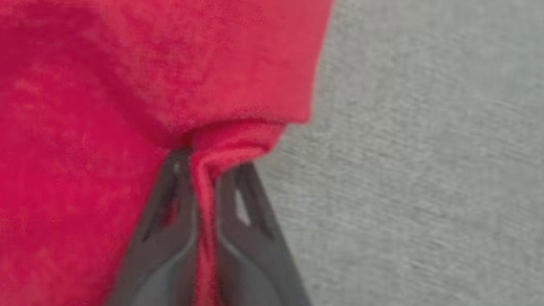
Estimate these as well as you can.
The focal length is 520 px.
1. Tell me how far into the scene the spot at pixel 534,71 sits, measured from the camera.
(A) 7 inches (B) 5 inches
A
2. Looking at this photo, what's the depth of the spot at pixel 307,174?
5 inches
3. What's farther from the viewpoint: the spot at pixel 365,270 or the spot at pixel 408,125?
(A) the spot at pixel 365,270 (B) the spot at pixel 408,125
B
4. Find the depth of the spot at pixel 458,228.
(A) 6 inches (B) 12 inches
A
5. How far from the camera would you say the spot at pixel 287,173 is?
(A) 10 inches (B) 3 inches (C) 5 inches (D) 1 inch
C
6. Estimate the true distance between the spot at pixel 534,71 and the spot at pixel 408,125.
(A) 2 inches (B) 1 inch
A
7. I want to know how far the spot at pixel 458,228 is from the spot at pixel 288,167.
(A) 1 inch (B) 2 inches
B
